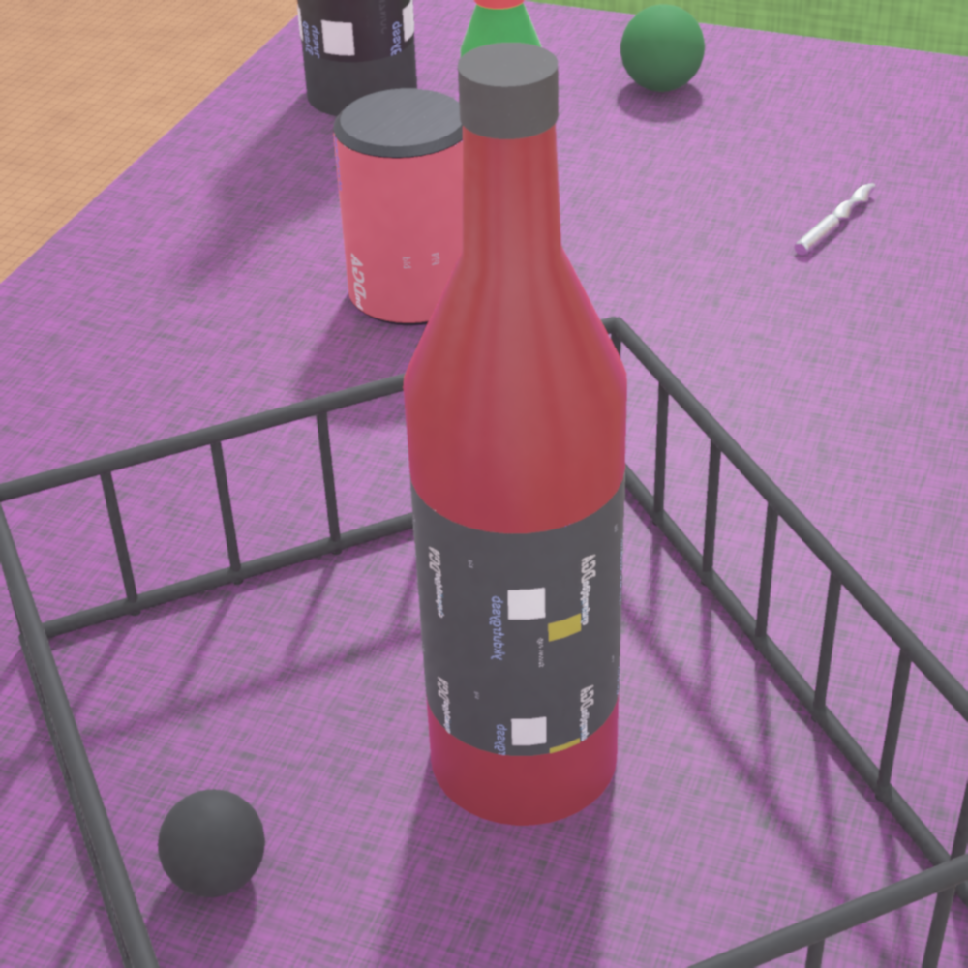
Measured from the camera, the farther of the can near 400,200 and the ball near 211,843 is the can.
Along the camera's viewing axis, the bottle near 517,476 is 55.6 centimeters out.
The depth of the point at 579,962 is 61.6 centimeters.
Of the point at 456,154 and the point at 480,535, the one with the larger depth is the point at 456,154.
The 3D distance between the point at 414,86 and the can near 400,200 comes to 29.3 centimeters.
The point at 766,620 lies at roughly 72.6 centimeters from the camera.
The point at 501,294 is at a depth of 53.6 centimeters.
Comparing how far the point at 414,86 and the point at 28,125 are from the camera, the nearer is the point at 414,86.
